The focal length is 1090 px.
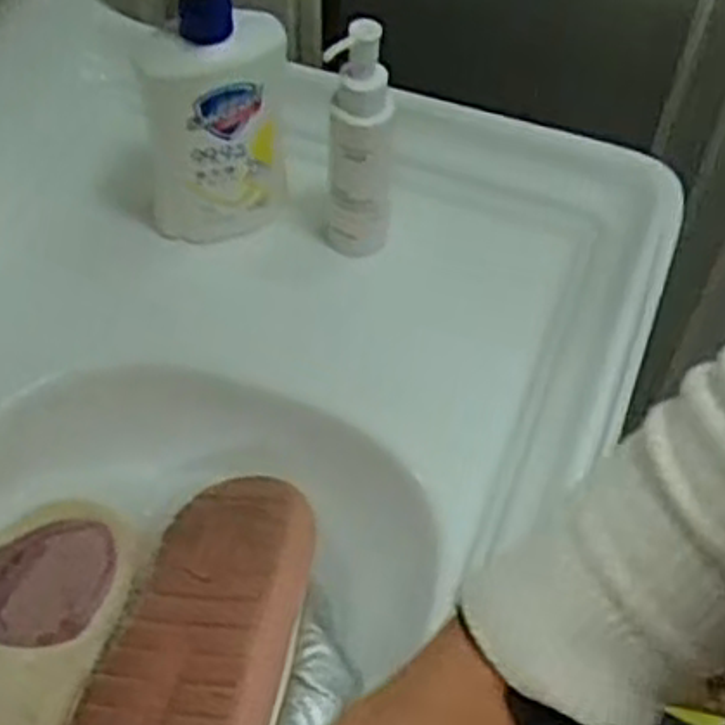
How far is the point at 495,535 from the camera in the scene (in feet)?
2.300

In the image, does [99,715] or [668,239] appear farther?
[668,239]

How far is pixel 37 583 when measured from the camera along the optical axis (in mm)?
635

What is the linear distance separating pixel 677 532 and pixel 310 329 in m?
0.446

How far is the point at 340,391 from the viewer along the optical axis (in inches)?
30.59

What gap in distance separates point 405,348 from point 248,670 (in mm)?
298

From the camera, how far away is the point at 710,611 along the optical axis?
357mm

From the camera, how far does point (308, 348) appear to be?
0.776m

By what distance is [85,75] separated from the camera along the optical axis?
78.1 cm

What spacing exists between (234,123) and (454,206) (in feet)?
0.573

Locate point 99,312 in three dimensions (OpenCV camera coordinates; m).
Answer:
(-0.170, -0.032, 0.702)

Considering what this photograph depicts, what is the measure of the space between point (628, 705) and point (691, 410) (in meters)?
0.101

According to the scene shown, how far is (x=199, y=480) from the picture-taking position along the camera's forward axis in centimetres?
68.6

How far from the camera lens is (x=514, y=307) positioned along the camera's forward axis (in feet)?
2.519

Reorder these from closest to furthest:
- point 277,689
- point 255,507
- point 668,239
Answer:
point 277,689
point 255,507
point 668,239

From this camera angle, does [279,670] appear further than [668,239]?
No

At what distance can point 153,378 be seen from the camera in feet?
2.195

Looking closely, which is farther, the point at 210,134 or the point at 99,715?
the point at 210,134

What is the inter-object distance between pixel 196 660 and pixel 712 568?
31.1 centimetres

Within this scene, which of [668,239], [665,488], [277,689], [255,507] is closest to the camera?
[665,488]

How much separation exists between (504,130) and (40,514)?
0.388 metres

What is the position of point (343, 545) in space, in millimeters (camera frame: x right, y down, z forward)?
(-12, 113, 669)

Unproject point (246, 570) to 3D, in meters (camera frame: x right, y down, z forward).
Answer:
(-0.065, 0.116, 0.605)
